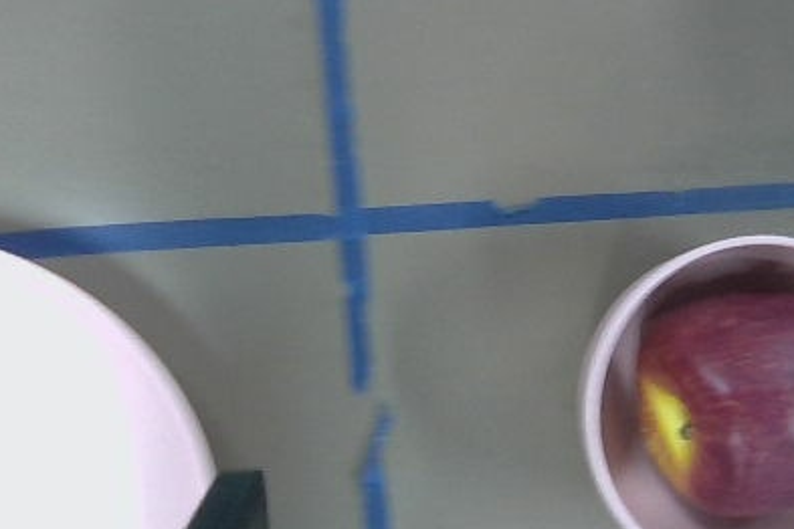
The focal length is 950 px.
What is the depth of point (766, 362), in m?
0.303
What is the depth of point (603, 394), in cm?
32.9
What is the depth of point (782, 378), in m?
0.302
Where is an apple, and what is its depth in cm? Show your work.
Pixel: (758, 390)
Opposite edges: (738, 293), (777, 509)
Size in the image = sqrt((777 - 738)^2 + (509 - 293)^2) = 219 px
Physical size ≈ 7.3 cm
Distance = focal length * physical size / size in the image = 950 * 7.3 / 219 = 31.7 cm
